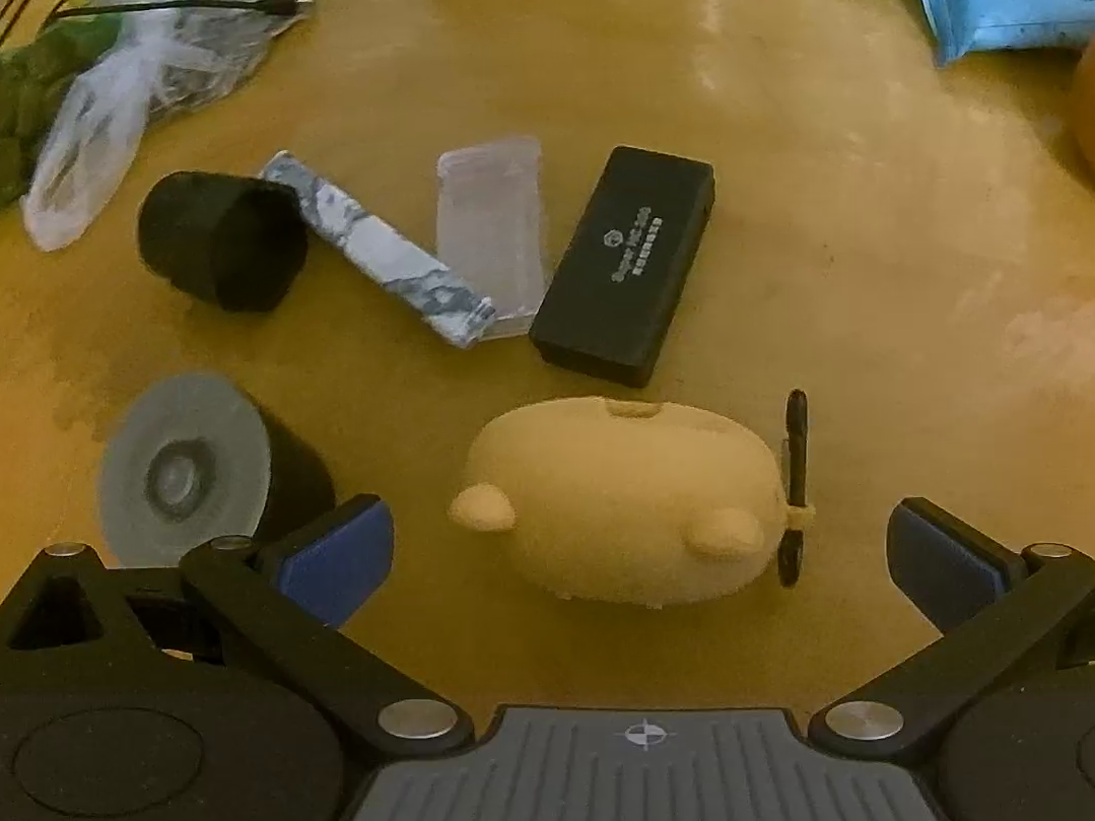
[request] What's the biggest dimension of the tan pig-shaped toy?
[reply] Around 6.3 centimetres, longest side.
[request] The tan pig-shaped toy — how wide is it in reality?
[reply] Around 4.2 centimetres across.
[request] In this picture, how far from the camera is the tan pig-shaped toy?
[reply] Around 13.8 centimetres.
